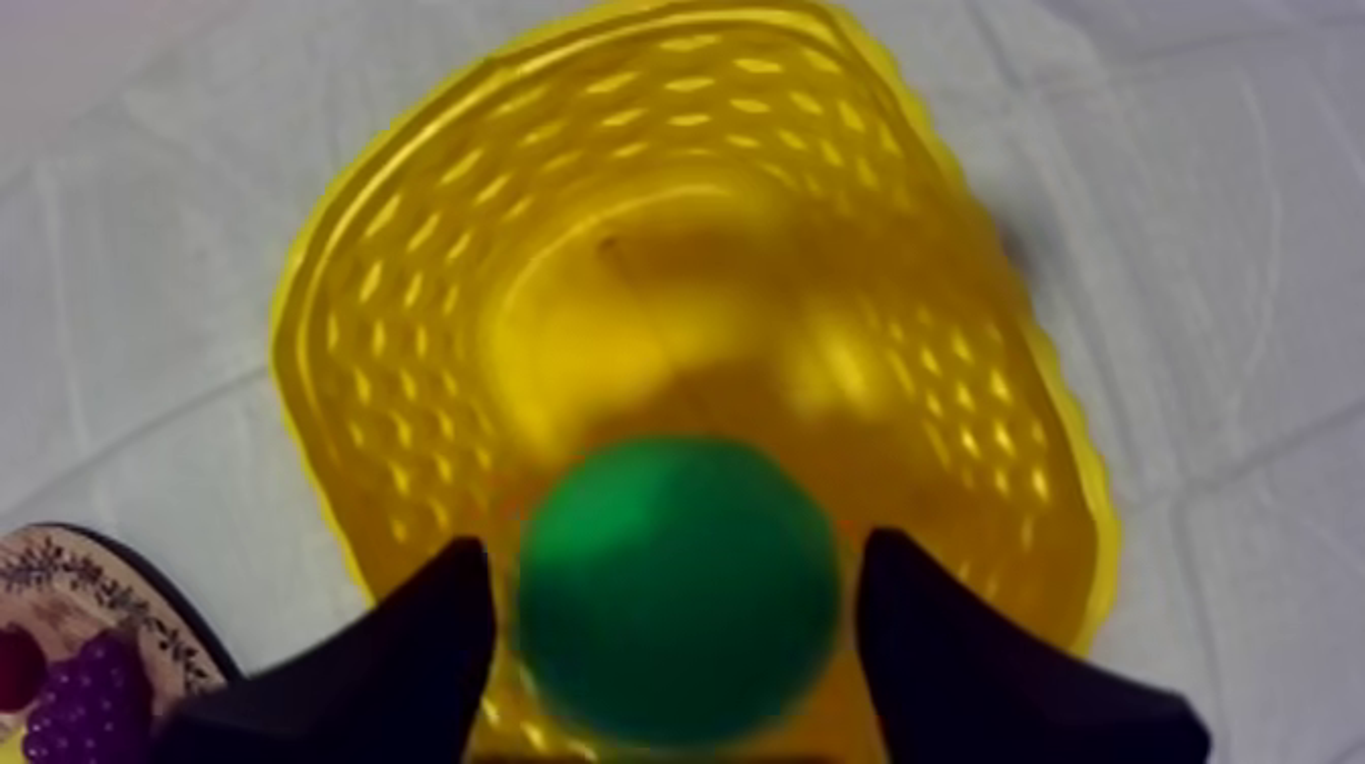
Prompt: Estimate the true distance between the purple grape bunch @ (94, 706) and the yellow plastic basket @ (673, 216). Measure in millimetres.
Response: Straight line: 341 millimetres.

